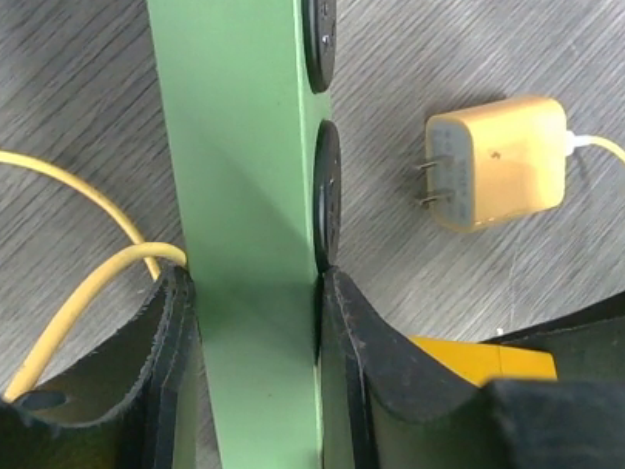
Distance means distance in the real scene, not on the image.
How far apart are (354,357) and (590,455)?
5.8cm

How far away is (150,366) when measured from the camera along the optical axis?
0.085 metres

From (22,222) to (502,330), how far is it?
204 millimetres

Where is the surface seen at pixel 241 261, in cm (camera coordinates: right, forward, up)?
(-1.5, 12.9, -0.6)

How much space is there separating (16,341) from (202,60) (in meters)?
0.118

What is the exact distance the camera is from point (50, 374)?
0.188m

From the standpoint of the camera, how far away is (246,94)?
4.43 inches

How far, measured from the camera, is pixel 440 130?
0.218 m

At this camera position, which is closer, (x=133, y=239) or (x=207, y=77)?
(x=207, y=77)

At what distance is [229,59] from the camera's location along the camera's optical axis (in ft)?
0.359

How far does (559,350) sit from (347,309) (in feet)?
0.343

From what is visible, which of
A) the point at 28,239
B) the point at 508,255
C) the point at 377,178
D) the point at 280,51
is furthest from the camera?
the point at 508,255

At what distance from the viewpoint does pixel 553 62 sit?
24.7cm

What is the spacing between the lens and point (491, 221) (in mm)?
220

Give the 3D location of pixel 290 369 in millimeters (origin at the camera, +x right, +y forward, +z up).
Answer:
(-5, 141, -31)

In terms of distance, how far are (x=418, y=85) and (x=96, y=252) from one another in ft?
0.415

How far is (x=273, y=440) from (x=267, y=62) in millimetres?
92

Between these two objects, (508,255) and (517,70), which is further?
(508,255)

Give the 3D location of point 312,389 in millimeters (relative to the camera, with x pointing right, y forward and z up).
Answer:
(0, 144, -36)

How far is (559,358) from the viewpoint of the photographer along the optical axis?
0.190m

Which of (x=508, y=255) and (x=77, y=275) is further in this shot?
(x=508, y=255)

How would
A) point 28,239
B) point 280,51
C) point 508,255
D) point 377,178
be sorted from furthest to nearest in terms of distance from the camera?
1. point 508,255
2. point 377,178
3. point 28,239
4. point 280,51

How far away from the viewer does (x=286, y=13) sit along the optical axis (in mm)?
105
